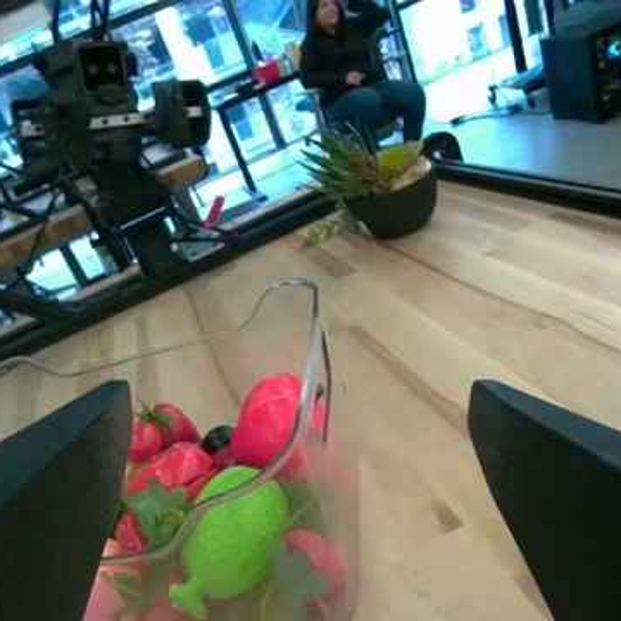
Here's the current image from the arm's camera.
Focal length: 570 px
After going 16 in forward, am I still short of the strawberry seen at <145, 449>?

Nope

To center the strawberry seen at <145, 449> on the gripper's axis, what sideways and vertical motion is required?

8.2 cm left, then 14.3 cm down

